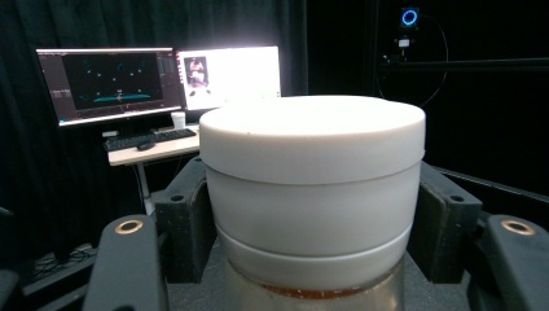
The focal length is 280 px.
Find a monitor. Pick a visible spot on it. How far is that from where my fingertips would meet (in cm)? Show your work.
Where the fingertips would meet: pixel (298, 174), depth ≈ 11.4 cm
Monitor: pixel (109, 84), depth ≈ 143.7 cm
Ahead = object depth - fingertip depth = 143.7 - 11.4 = 132.3 cm
Right of the fingertips ≈ -85.8 cm
Down from the fingertips ≈ -37.3 cm
Distance = sqrt(ahead^2 + right^2 + down^2) = sqrt(132.3^2 + (-85.8)^2 + (-37.3)^2) = 162.0 cm
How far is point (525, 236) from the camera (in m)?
0.061
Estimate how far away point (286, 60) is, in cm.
195.7
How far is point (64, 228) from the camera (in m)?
1.620
